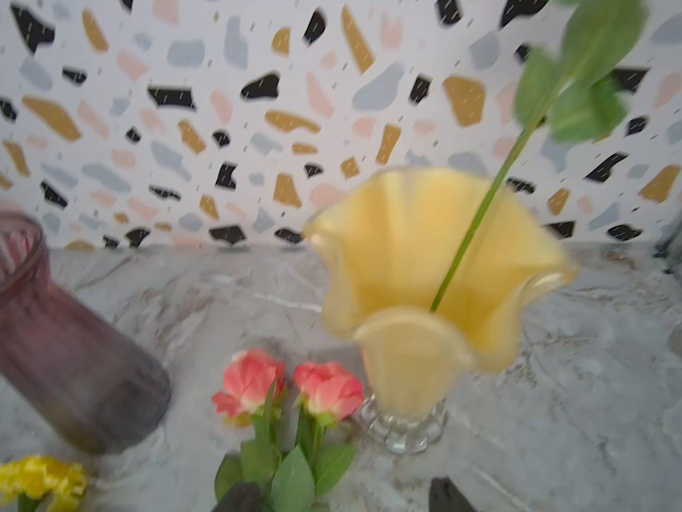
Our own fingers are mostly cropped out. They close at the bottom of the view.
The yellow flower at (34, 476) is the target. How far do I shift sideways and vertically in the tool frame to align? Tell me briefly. Move 26.7 centimeters to the left and 17.4 centimeters down.
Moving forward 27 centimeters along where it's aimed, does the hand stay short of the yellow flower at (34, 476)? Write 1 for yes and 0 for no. 0
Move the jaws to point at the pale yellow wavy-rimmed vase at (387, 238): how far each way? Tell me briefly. Correction is 3.0 centimeters to the right and 1.0 centimeters up.
